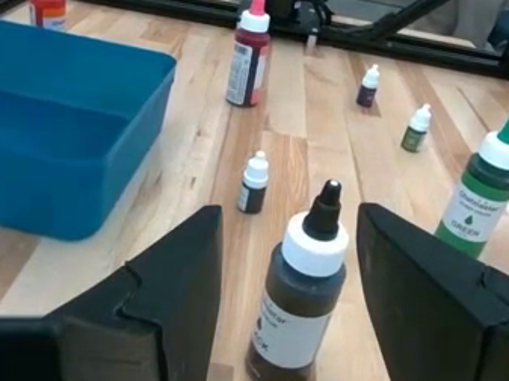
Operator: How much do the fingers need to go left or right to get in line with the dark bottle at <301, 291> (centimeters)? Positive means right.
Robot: 1.2
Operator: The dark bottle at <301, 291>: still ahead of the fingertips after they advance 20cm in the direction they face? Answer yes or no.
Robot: no
